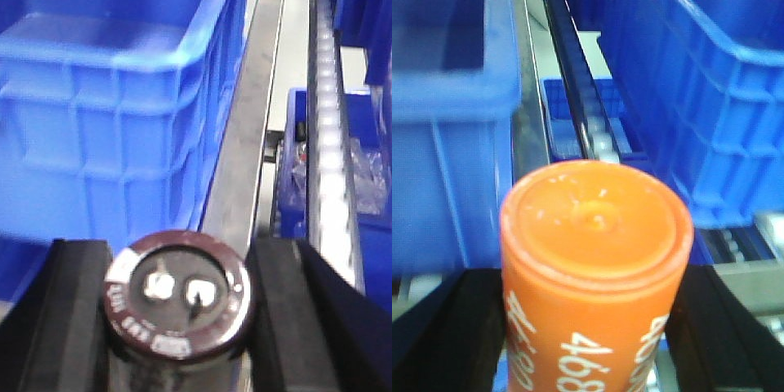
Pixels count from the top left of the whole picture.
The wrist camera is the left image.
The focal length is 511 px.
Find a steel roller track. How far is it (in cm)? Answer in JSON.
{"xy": [325, 144], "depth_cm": 51.5}
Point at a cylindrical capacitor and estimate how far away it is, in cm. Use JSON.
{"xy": [176, 297], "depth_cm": 9.3}
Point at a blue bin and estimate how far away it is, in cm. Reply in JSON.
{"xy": [54, 102], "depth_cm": 29.4}
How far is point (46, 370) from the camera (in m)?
0.076
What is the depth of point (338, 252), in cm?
38.9
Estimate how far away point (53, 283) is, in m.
0.095
